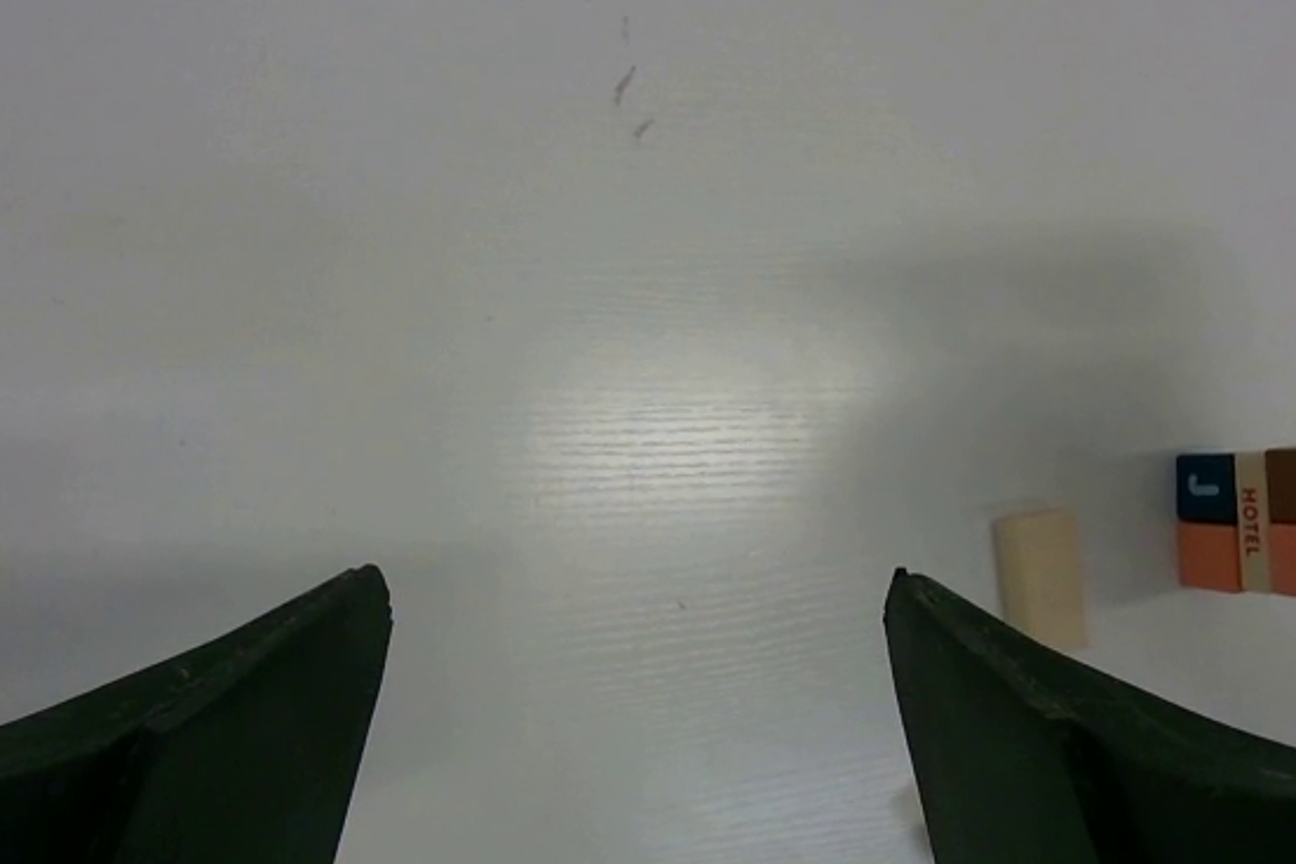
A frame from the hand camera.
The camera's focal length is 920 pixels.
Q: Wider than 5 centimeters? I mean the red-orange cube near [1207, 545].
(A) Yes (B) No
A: B
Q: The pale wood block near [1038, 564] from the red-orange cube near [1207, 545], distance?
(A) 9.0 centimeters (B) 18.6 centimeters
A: A
